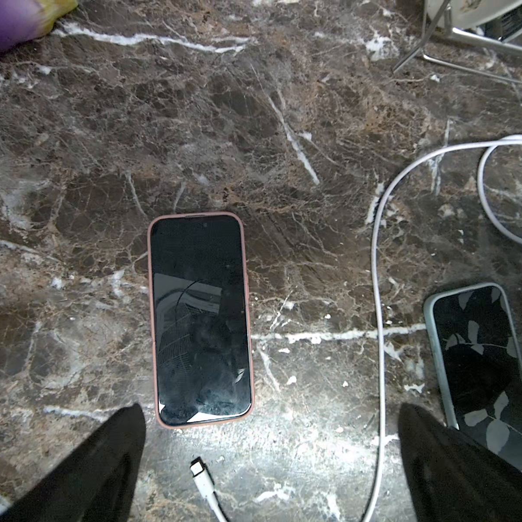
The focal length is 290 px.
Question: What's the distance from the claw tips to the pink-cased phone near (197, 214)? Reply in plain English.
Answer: The fingertips are 6.6 inches from the pink-cased phone near (197, 214).

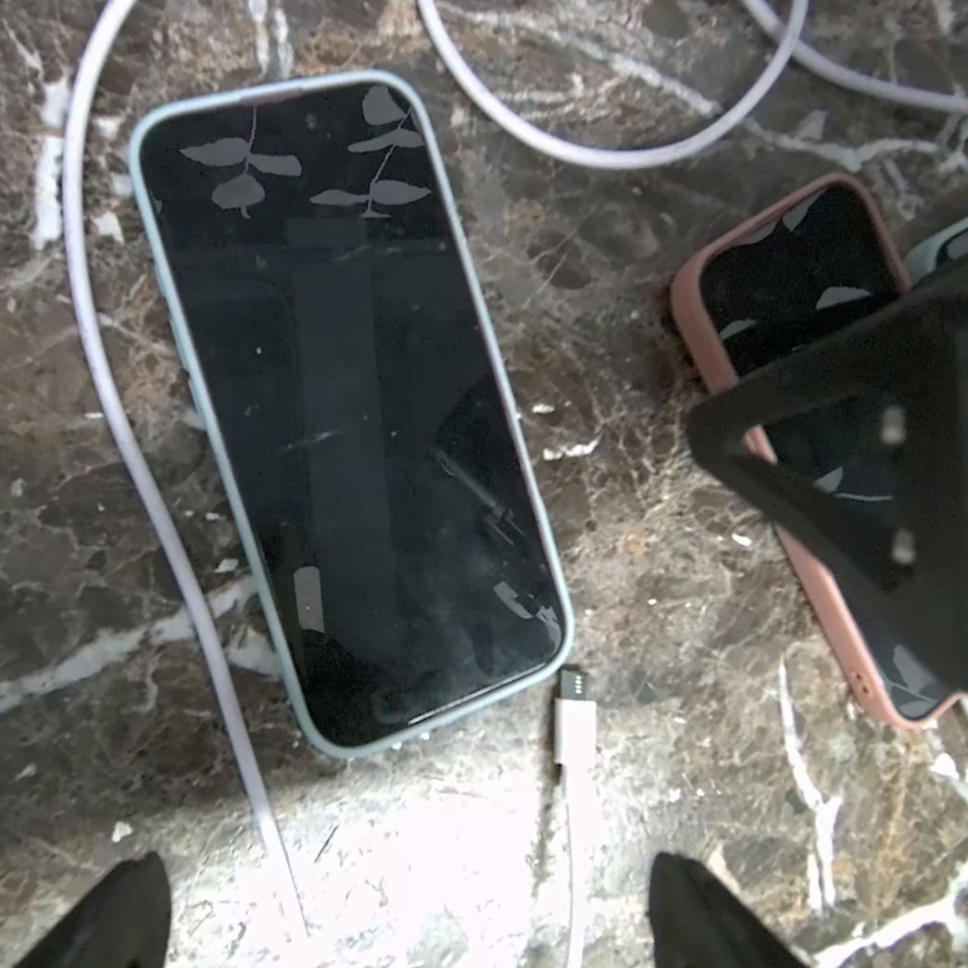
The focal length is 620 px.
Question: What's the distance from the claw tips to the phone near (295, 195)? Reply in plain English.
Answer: The fingertips are 5.7 inches from the phone near (295, 195).

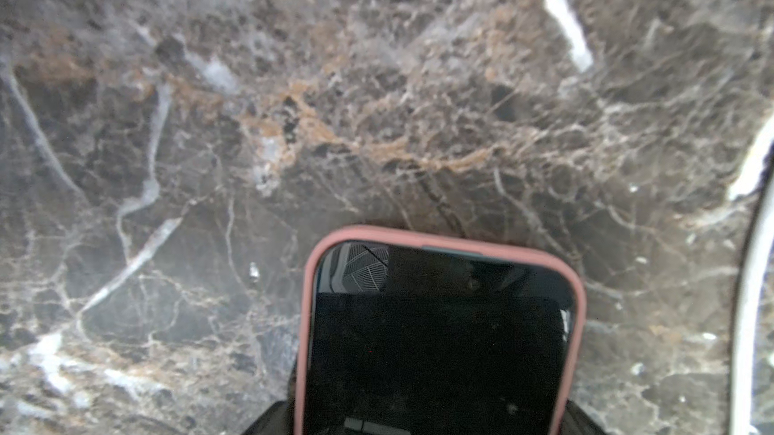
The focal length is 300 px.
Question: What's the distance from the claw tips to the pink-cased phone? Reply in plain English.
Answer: The fingertips are 2.1 inches from the pink-cased phone.

